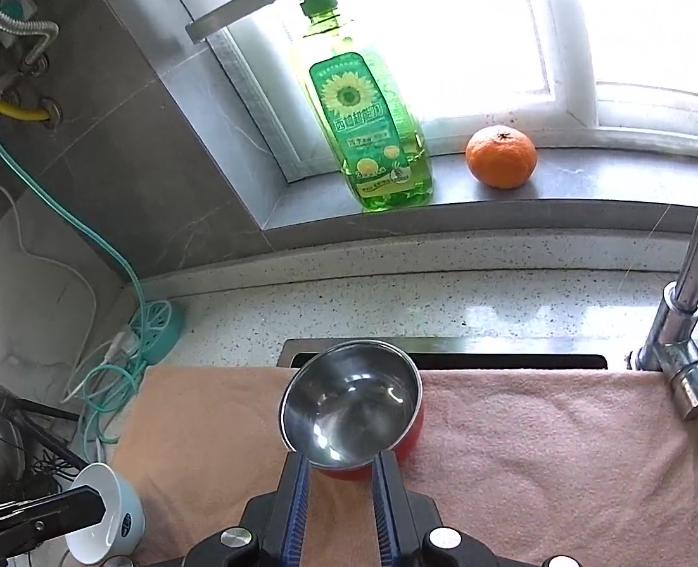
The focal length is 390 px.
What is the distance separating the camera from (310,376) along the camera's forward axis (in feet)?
1.025

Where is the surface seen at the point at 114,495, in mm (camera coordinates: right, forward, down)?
(-243, 305, 205)

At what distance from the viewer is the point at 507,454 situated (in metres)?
0.254

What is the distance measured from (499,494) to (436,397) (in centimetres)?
9.9

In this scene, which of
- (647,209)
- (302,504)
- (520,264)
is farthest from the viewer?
(520,264)

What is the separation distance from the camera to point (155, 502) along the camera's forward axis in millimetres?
325

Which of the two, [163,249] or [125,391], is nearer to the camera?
[125,391]

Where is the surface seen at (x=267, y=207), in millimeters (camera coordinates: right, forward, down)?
(-107, 513, -105)

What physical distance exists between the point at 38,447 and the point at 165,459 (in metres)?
0.394

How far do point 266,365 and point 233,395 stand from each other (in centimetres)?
7.0

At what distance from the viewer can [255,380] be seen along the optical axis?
1.293ft

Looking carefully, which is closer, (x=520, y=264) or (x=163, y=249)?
(x=520, y=264)

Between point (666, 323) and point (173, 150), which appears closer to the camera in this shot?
point (666, 323)

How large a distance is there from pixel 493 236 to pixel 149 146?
1.343 ft

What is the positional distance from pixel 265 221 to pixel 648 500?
0.508 m

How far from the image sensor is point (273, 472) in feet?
1.016

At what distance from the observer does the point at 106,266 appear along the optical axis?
0.628 m

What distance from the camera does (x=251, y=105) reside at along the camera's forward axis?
47.8 cm

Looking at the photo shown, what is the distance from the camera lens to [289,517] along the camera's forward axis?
7.7 centimetres

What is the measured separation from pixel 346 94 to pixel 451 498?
0.345 meters

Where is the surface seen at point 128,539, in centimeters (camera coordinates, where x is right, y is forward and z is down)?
(-20.8, 26.3, 22.6)

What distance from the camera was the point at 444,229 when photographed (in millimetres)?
424

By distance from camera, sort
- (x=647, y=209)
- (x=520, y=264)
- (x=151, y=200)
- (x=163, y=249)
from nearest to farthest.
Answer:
(x=647, y=209), (x=520, y=264), (x=151, y=200), (x=163, y=249)
